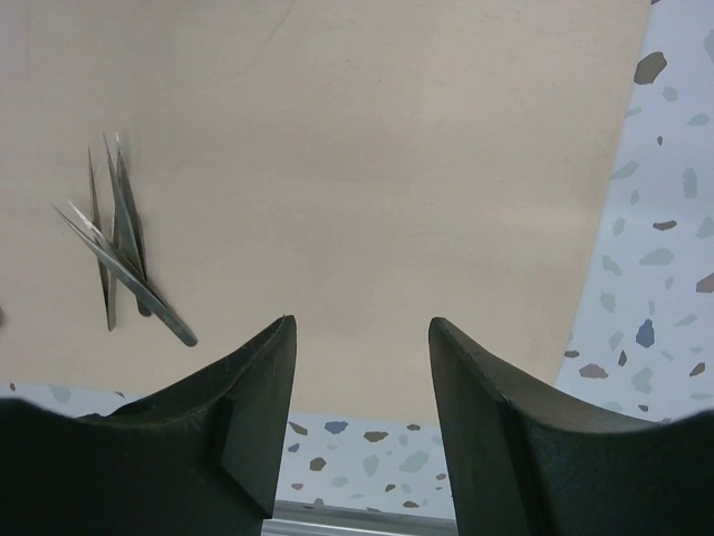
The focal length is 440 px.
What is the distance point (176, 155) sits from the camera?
0.920 feet

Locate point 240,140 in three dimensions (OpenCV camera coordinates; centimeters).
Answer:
(-7.9, -8.5, 27.5)

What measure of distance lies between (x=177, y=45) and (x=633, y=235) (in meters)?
0.307

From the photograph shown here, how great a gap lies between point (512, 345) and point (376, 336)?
97 mm

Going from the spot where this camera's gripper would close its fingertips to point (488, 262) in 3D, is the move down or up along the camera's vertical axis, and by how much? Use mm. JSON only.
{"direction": "up", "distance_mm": 26}

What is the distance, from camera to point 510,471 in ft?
0.219

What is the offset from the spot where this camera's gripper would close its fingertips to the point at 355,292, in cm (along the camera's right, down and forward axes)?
(-0.6, -0.6, 15.5)

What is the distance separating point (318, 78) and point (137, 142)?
0.124 meters

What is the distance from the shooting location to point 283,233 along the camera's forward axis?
29.4cm

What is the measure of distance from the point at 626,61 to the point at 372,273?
0.195 metres

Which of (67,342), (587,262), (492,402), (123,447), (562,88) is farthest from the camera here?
(67,342)

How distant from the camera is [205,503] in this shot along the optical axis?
68 millimetres

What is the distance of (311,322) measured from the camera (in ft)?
1.034

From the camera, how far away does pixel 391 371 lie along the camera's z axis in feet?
1.066

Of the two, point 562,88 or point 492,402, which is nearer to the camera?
point 492,402

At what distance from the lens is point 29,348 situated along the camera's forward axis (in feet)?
1.116

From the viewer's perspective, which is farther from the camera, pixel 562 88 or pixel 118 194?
pixel 118 194

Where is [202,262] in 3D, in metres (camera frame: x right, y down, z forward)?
(-0.114, -0.008, 0.305)

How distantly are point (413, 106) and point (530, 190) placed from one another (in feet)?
0.294

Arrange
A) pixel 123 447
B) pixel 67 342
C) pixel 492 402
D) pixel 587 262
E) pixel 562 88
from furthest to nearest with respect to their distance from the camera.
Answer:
pixel 67 342
pixel 587 262
pixel 562 88
pixel 492 402
pixel 123 447

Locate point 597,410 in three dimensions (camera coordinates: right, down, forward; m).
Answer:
(0.039, 0.023, 0.074)

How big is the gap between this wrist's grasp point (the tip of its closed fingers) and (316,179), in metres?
0.156

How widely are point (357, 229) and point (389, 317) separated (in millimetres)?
67

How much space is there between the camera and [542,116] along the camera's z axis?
26.0cm

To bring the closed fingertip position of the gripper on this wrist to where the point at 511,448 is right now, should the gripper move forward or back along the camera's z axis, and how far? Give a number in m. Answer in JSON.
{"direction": "back", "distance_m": 0.083}

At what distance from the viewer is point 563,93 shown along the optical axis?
25.5cm
